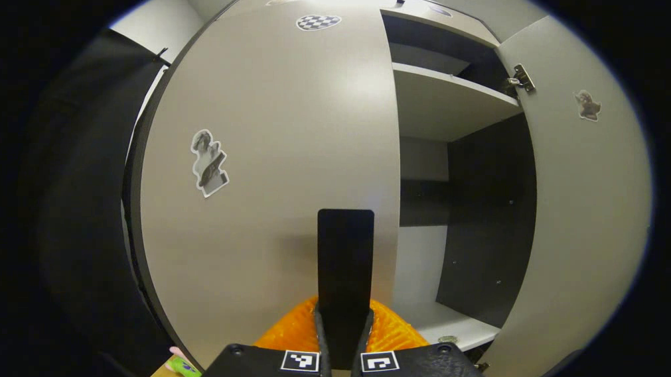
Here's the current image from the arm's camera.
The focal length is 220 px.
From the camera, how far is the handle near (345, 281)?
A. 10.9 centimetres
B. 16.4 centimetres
A.
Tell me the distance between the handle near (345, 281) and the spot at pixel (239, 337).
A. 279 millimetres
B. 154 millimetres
B.
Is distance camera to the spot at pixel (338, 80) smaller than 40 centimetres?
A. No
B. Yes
B.
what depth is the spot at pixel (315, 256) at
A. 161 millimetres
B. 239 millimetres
A.
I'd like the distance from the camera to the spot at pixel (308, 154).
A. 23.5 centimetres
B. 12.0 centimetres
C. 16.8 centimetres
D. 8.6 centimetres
C.
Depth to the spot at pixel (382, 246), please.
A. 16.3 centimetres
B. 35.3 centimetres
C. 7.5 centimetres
A.
